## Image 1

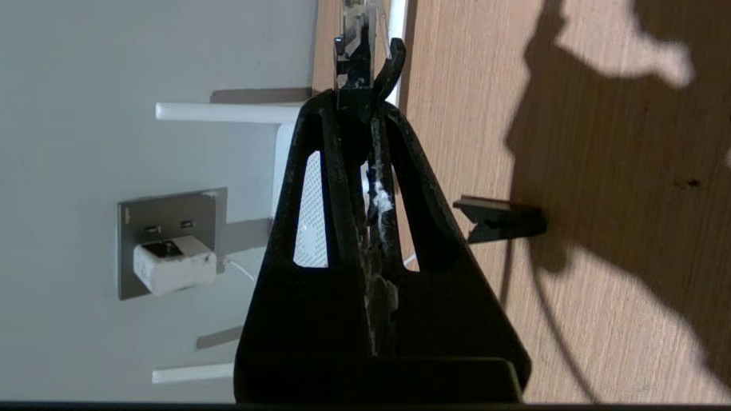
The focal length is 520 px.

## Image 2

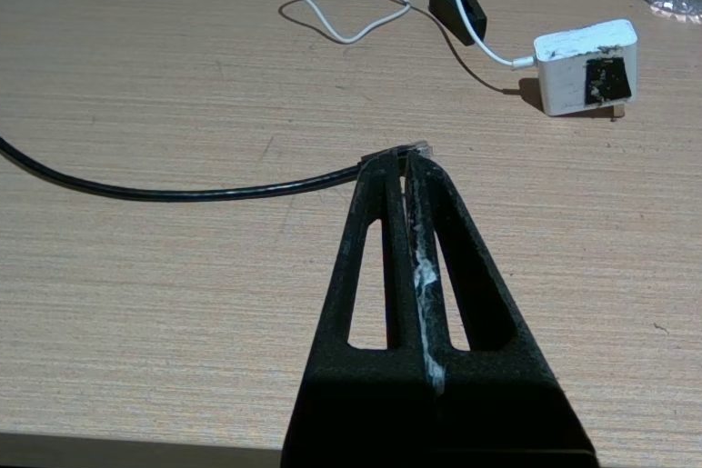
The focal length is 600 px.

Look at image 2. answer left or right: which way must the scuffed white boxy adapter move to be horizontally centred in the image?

Left

